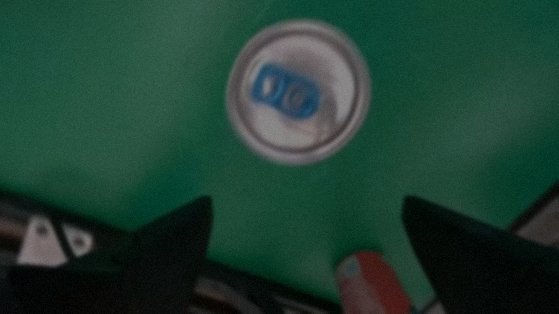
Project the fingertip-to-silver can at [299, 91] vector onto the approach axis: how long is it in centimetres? Around 14.5 cm
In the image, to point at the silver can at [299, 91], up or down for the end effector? Up
